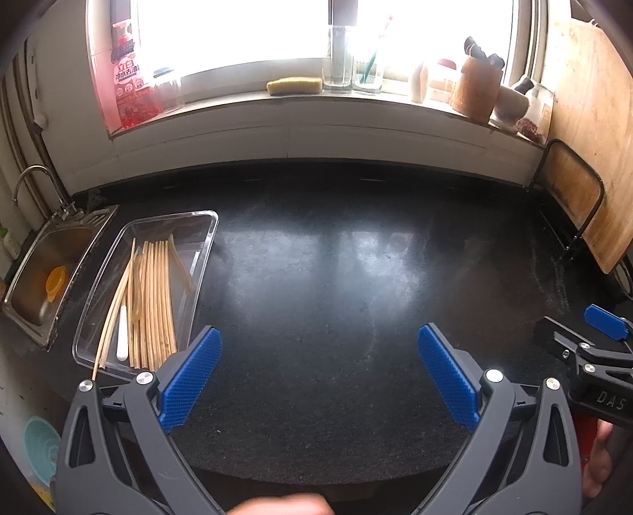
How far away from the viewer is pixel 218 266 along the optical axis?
1.115ft

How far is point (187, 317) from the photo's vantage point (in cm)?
28.3

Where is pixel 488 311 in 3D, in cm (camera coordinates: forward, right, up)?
(28.9, 25.5, -7.9)

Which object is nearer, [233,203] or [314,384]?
[314,384]

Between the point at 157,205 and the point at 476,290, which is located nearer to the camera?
the point at 476,290

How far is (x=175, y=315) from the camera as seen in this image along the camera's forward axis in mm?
284

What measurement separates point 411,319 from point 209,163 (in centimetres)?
49.1

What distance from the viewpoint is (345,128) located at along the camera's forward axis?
0.421 meters

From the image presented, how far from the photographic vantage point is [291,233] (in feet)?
1.256

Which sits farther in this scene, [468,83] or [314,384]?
[468,83]

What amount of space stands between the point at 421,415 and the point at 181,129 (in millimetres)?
624

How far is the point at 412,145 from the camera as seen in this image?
43.7cm

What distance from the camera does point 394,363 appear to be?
9.90 inches

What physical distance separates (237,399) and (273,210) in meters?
0.310

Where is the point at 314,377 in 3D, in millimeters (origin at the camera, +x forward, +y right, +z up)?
(244, -2, -130)

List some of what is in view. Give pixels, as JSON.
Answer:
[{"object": "sink", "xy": [38, 317]}, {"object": "clear plastic tray", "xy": [206, 254]}]

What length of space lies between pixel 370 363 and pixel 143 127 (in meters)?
0.615

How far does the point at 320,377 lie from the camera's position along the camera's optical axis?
244 millimetres
